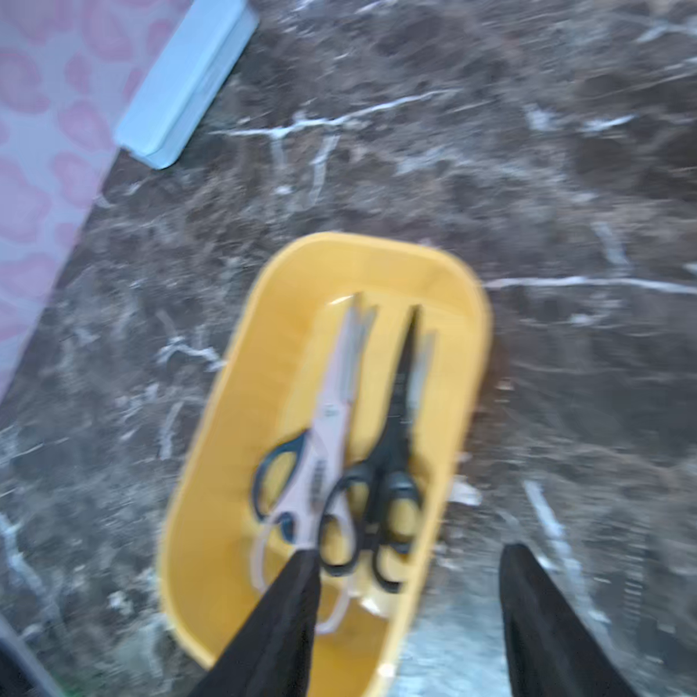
Operator: Is the pink scissors at [316, 446] inside 10 inches of the manipulator's finger tips? True or false?
Robot: true
Operator: Is the black scissors at [378, 473] inside 3 inches of the manipulator's finger tips? True or false?
Robot: false
Operator: Is the shallow yellow-orange plastic storage box at [328, 267] inside 22 inches of the manipulator's finger tips? True or false?
Robot: true
